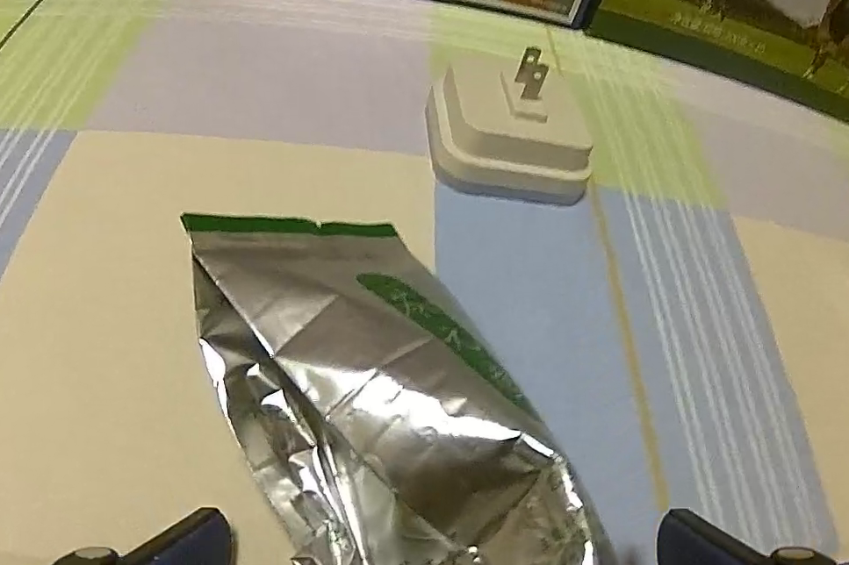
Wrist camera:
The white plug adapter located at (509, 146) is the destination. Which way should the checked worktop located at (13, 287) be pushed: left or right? Right
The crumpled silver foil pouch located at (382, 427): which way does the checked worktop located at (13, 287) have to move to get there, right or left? Right
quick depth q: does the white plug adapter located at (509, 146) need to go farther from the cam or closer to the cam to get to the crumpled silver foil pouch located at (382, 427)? Closer
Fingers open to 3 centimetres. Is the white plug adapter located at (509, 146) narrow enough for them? No
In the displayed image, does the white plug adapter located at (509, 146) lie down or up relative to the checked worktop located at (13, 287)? Up
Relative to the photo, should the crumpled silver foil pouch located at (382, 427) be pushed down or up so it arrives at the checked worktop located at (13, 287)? Up
